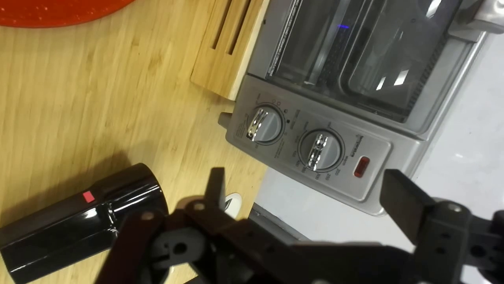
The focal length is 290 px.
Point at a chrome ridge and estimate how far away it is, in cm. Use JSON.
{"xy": [317, 152], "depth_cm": 26.7}
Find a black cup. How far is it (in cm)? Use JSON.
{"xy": [84, 220], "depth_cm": 26.7}
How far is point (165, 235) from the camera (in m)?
0.107
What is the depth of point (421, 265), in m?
0.076
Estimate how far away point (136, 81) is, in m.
0.298
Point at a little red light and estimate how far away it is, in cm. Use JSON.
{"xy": [361, 166], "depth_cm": 26.8}
